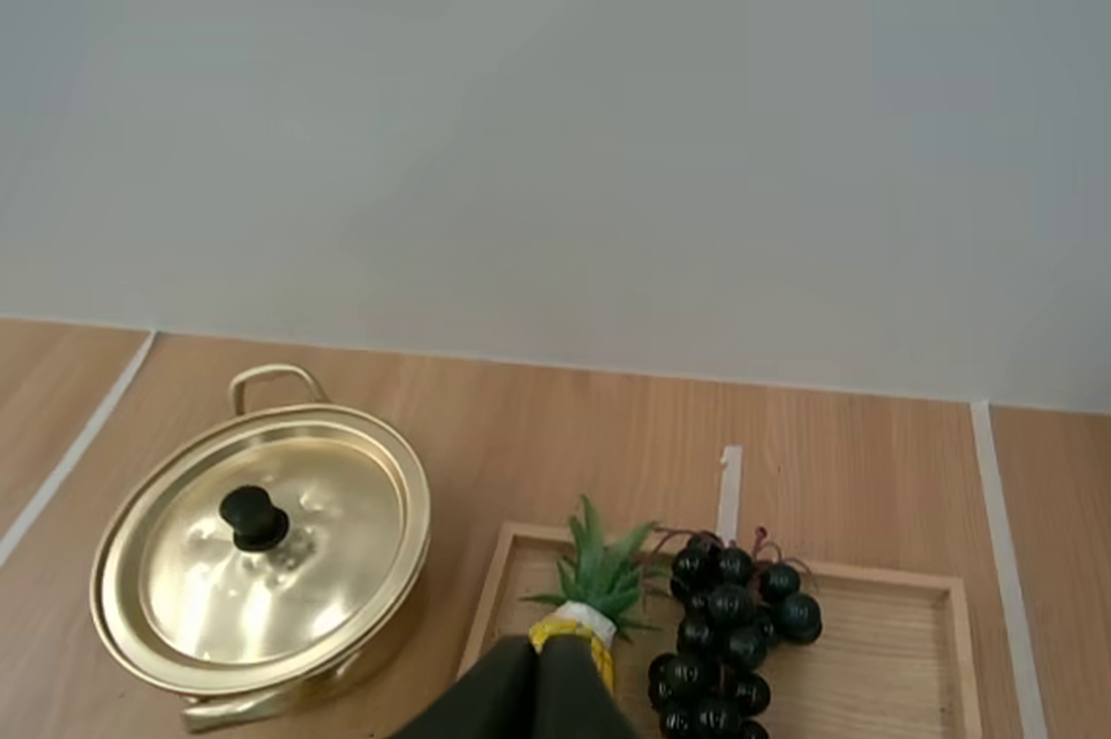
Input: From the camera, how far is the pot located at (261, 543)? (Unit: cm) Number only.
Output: 37.0
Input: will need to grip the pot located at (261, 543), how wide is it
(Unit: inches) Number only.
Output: 6.5
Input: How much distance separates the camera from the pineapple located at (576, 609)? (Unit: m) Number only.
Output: 0.370
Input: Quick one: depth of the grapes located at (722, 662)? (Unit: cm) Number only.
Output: 35.8
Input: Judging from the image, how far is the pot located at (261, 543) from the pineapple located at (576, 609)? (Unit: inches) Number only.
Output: 6.2
